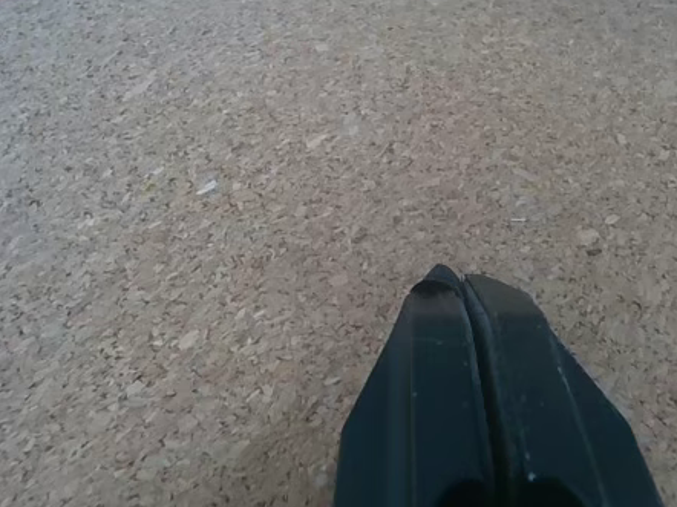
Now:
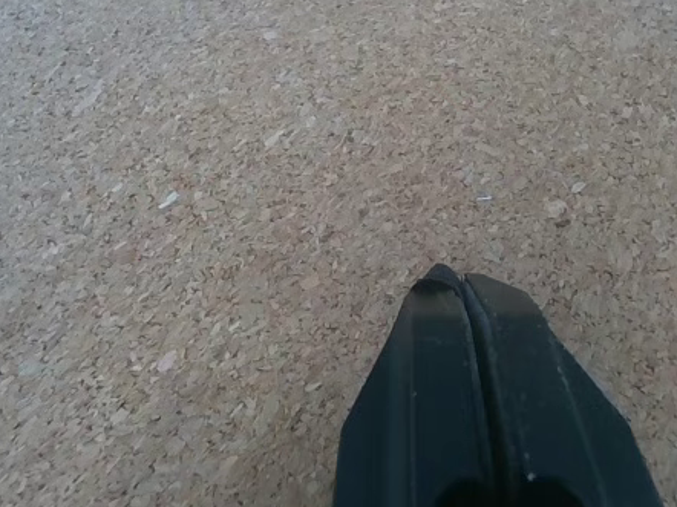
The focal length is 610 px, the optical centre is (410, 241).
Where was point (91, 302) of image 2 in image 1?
[119, 275]
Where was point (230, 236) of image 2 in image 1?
[264, 228]
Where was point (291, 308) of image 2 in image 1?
[318, 302]
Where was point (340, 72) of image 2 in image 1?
[387, 88]
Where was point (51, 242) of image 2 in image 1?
[87, 214]
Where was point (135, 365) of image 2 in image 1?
[156, 340]
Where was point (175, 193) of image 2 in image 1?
[214, 182]
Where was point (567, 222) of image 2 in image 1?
[598, 251]
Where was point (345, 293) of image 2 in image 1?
[372, 294]
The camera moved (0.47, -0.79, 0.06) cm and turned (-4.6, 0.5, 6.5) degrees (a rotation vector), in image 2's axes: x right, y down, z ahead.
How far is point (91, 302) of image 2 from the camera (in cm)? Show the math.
In image 1: (119, 275)
Lens distortion: small
Corrected for the turn = (119, 275) rotated by (4.6, -0.5, -6.5) degrees = (116, 259)
Shift in y = 259 - 302 = -43 px
Pixels from centre = 259 - 241 = 18 px
Depth = (focal length * move down - pixels from centre * move ahead) / shift = (610 * (-0.79) - 18 * 0.06) / (-43) = (-481.9 - 1.08) / (-43) = -482.98 / (-43) = 11.2 cm
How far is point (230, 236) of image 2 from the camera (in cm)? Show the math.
In image 1: (264, 228)
Lens distortion: small
Corrected for the turn = (264, 228) rotated by (4.6, -0.5, -6.5) degrees = (254, 196)
Shift in y = 196 - 236 = -40 px
Pixels from centre = 196 - 241 = -45 px
Depth = (focal length * move down - pixels from centre * move ahead) / shift = (610 * (-0.79) - (-45) * 0.06) / (-40) = (-481.9 - (-2.7)) / (-40) = -479.2 / (-40) = 12.0 cm
